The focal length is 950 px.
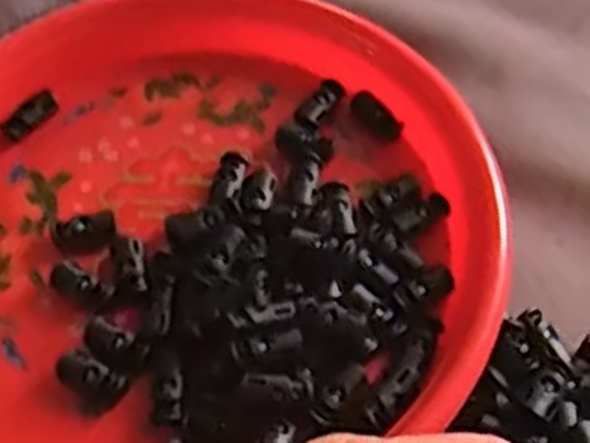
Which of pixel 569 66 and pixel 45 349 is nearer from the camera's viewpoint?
pixel 45 349

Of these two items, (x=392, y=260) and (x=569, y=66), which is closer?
(x=392, y=260)

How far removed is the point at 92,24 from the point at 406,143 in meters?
0.154

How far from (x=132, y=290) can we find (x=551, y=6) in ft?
0.809

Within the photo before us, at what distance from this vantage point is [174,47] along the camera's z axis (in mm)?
454

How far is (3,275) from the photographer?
0.411 m

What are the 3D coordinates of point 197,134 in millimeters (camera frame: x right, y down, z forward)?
(-45, -40, 444)

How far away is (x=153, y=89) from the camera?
0.457 meters

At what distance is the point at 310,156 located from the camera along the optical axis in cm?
42.6

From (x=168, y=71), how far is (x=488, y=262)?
0.598 ft

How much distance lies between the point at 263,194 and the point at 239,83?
0.221 ft

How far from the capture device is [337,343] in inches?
14.74

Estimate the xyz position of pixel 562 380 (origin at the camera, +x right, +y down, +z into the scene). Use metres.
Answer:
(0.102, 0.061, 0.360)

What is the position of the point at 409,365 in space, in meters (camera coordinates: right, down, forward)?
(0.045, 0.057, 0.374)

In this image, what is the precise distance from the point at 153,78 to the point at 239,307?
0.138m

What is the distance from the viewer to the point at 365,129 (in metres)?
0.433

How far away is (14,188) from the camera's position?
434 millimetres

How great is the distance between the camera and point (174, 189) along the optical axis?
0.431 metres

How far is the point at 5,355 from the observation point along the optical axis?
0.393m

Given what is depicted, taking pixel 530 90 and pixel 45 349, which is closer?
pixel 45 349

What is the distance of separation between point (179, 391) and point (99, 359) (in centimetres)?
3.5
